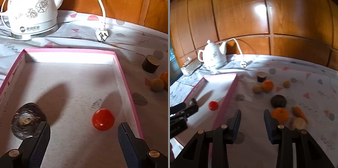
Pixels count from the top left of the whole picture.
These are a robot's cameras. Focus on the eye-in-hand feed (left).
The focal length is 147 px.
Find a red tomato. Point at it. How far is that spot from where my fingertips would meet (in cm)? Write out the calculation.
Where the fingertips would meet: at (83, 123), depth ~ 13.1 cm
Red tomato: at (102, 119), depth ~ 17.5 cm
Forward = object depth - fingertip depth = 17.5 - 13.1 = 4.4 cm
Right of the fingertips ~ 2.4 cm
Down from the fingertips ~ 0.6 cm
Straight-line distance = sqrt(forward**2 + right**2 + down**2) = sqrt(4.4**2 + 2.4**2 + 0.6**2) = 5.0 cm
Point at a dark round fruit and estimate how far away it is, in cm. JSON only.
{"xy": [27, 120], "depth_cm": 16.0}
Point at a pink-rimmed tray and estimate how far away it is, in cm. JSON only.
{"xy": [126, 92], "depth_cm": 20.8}
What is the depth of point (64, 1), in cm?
45.4
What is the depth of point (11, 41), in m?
0.35
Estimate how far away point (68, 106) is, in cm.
21.3
